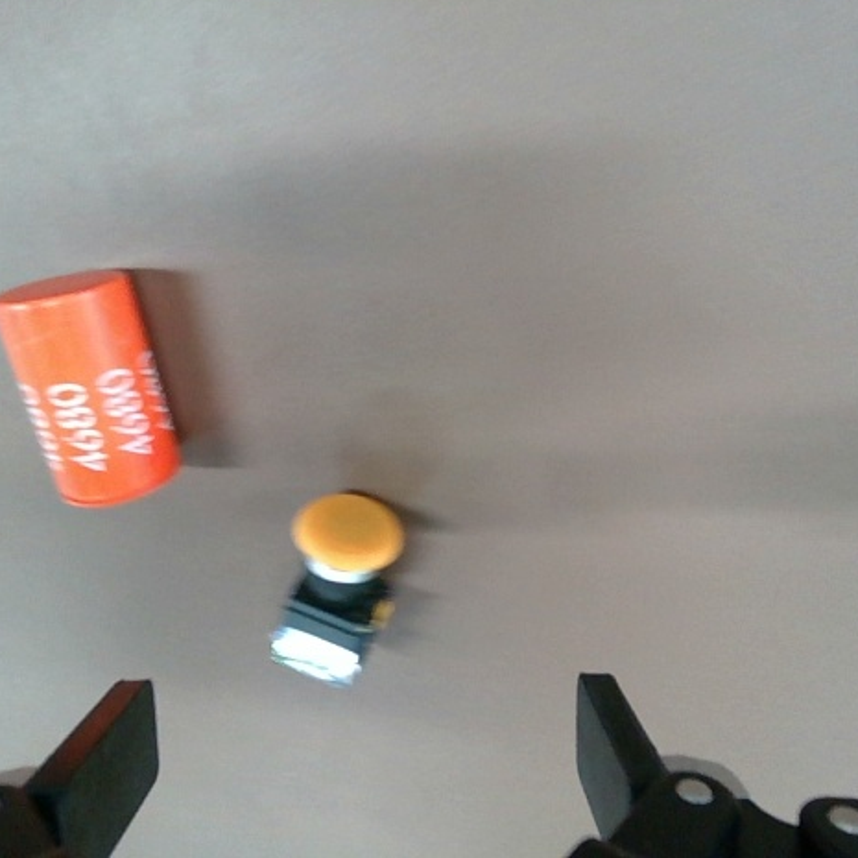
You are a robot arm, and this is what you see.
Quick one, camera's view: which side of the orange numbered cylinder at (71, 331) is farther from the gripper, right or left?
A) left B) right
A) left
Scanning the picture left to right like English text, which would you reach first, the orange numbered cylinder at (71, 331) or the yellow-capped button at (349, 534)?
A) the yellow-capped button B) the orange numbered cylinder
B) the orange numbered cylinder
